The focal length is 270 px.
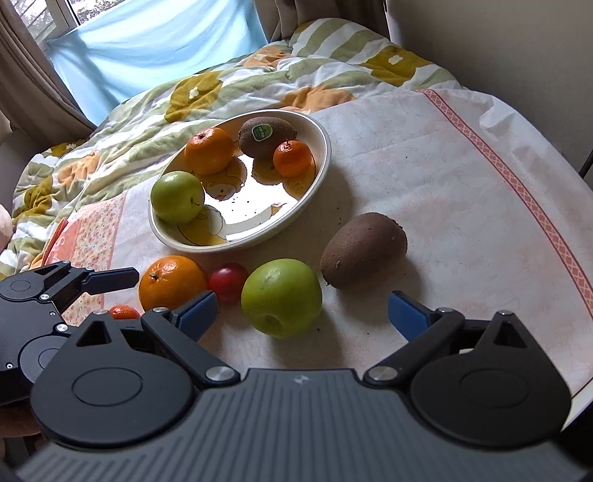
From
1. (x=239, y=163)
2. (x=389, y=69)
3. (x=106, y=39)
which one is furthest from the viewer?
(x=106, y=39)

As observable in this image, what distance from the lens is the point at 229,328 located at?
0.202 m

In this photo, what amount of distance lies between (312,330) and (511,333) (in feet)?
0.462

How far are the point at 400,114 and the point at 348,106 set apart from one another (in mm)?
70

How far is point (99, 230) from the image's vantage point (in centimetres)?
32.4

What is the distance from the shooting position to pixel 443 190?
22.8 centimetres

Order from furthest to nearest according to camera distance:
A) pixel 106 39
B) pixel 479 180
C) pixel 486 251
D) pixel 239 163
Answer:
pixel 106 39
pixel 239 163
pixel 479 180
pixel 486 251

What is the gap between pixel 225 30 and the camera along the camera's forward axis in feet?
3.700

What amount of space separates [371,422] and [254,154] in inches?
10.60

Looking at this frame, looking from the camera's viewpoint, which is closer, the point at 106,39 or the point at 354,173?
the point at 354,173

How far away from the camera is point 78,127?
1.111 meters

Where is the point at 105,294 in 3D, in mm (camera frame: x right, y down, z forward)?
(-221, 76, 252)

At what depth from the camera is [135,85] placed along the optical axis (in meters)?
1.188

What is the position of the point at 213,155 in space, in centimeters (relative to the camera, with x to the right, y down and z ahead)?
(-9.3, -7.8, 28.2)

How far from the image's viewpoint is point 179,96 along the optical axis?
870 millimetres

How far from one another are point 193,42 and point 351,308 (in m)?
1.514

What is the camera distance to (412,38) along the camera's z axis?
940 millimetres

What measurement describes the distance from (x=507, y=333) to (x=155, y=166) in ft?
2.804

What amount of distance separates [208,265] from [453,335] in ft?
0.702

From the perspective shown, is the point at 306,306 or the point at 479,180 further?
the point at 479,180

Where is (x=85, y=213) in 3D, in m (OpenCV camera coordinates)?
(-0.367, -0.024, 0.368)

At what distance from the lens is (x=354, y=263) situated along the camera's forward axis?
6.93 inches

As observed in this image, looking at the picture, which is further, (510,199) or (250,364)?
(510,199)
